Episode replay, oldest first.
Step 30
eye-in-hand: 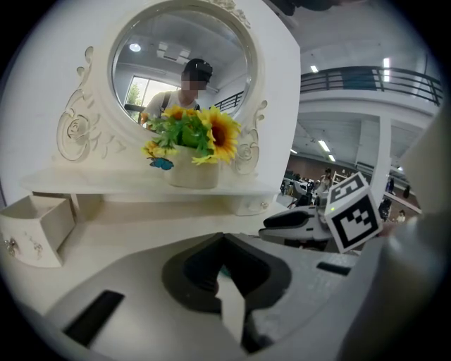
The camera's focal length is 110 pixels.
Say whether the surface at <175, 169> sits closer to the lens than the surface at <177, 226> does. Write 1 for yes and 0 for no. 1
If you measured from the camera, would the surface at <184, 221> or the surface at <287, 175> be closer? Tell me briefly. It looks like the surface at <184, 221> is nearer.
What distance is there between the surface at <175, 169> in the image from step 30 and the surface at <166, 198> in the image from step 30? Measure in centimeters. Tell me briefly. It comes to 15.5 cm.
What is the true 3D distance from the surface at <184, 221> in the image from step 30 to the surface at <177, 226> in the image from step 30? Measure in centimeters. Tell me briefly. 2.4 cm
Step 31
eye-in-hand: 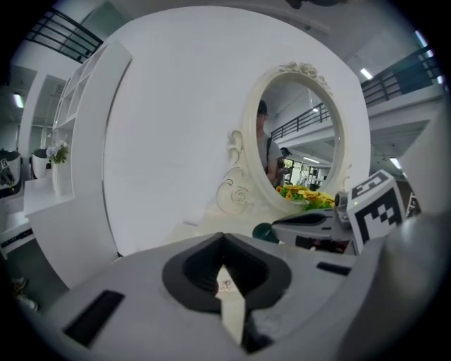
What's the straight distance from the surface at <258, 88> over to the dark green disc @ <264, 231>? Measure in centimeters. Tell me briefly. About 46.4 cm, straight-line.
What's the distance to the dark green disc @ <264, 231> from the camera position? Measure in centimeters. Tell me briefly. 18.3 cm or so.
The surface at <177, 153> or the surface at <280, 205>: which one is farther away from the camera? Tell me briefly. Probably the surface at <177, 153>.
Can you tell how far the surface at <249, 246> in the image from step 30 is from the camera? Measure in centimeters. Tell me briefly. The camera is 7.1 cm from the surface at <249, 246> in the image from step 30.
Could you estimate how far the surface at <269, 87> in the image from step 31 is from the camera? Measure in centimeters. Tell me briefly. 32.8 cm or so.
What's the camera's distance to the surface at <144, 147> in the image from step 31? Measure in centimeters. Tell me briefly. Approximately 46.2 cm.
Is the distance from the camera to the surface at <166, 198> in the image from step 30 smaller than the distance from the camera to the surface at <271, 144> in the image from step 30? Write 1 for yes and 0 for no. 1
